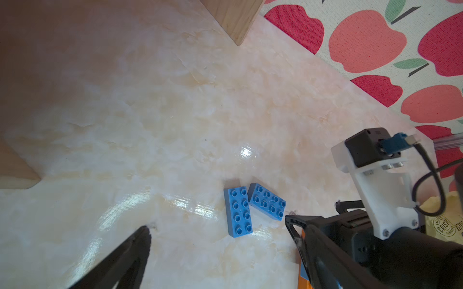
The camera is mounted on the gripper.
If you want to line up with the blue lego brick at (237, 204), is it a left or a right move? Right.
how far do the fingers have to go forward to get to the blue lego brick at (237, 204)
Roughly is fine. 11 cm.
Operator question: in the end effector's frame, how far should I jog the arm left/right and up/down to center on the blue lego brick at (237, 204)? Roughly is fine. Right 1 cm and down 10 cm.
